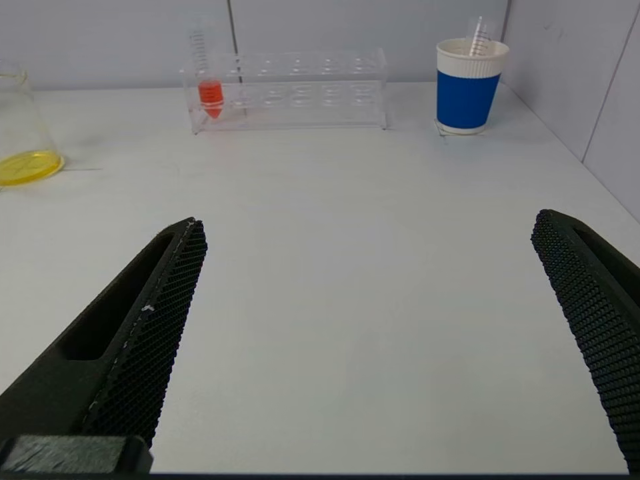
Quick one: the surface at (x=334, y=226) or the surface at (x=353, y=135), which is farther out from the camera?

The surface at (x=353, y=135)

What's the distance from my viewpoint to the surface at (x=443, y=71)? (Unit: cm)

47.2 centimetres

checking depth order, the surface at (x=201, y=456) or the surface at (x=634, y=367) nearer the camera?

The surface at (x=634, y=367)

Estimate depth: the surface at (x=344, y=177). (Unit: cm)

43.3 centimetres

